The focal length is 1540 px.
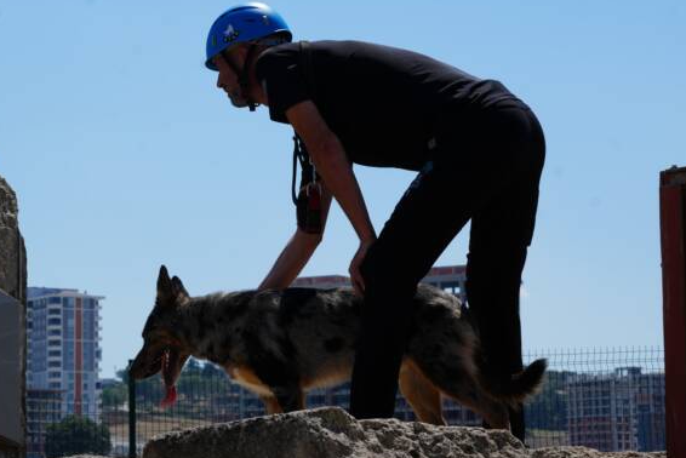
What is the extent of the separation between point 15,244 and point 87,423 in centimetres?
1223

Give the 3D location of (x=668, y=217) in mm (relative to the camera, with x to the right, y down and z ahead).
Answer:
(1345, -48, 6492)

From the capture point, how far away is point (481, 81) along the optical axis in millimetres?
6463

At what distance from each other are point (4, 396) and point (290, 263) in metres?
1.68

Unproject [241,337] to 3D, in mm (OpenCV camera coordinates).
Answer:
(-578, 620, 8796)

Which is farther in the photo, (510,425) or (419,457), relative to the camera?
(510,425)

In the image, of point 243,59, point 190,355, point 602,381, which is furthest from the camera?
point 602,381

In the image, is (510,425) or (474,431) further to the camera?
(510,425)

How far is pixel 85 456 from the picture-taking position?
21.9ft

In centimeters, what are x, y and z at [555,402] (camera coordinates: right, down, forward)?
(239, 196, 1758)

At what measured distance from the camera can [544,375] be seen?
758 cm

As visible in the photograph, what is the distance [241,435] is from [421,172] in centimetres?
139

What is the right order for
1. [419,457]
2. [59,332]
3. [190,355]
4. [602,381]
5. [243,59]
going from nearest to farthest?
[419,457]
[243,59]
[190,355]
[602,381]
[59,332]

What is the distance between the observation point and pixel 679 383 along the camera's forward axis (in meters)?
6.38

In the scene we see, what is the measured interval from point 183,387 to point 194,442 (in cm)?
1144

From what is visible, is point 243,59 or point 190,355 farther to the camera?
point 190,355

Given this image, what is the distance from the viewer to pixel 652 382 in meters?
16.7

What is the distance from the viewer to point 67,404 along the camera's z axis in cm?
1984

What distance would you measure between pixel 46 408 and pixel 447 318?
10913mm

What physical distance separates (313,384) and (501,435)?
2.44m

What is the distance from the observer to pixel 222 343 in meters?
8.91

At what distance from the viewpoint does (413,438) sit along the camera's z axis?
5.82 meters

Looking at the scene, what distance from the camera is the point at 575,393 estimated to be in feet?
59.9
